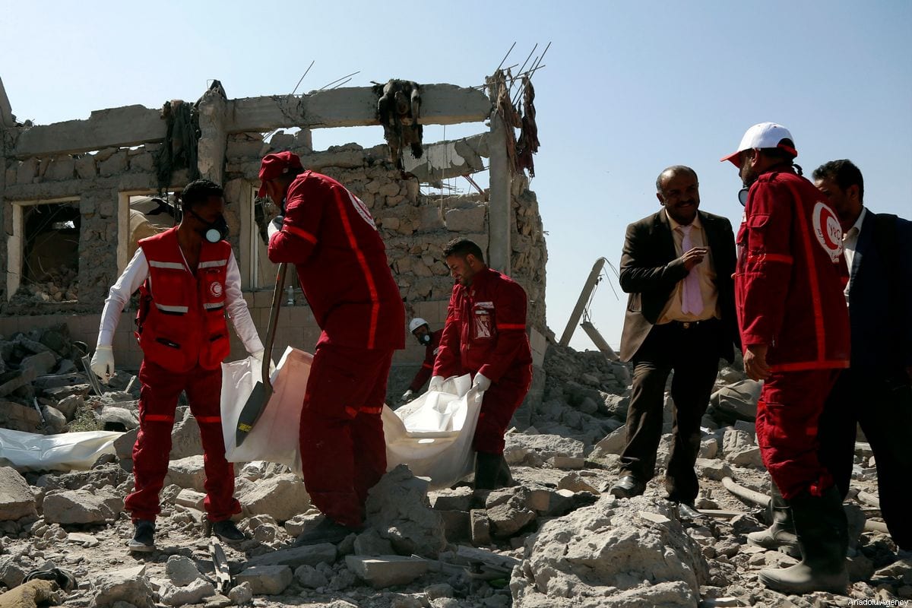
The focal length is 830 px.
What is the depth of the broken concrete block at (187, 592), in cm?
312.1
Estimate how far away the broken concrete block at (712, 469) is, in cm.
544.5
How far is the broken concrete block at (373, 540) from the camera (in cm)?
352.9
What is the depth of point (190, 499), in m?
4.754
